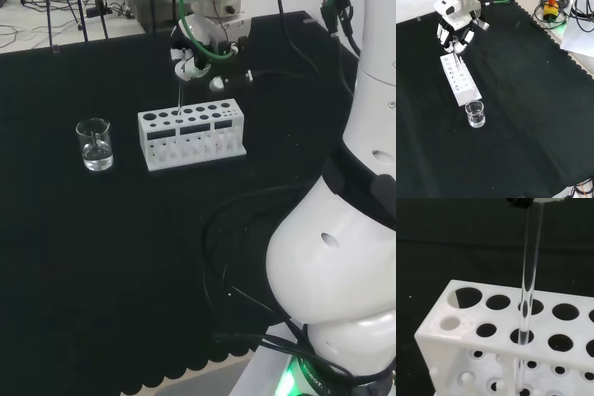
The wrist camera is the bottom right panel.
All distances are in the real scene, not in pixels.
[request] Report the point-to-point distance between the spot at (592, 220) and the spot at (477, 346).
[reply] Looks like 0.393 metres.
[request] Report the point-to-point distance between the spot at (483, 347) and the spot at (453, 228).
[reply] Looks like 0.373 metres.
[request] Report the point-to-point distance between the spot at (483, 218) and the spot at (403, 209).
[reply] Looks like 0.188 metres.
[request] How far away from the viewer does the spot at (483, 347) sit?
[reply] Looks like 0.204 metres.
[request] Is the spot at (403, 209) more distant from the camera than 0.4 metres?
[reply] yes
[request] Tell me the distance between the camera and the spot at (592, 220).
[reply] Approximately 0.502 metres.
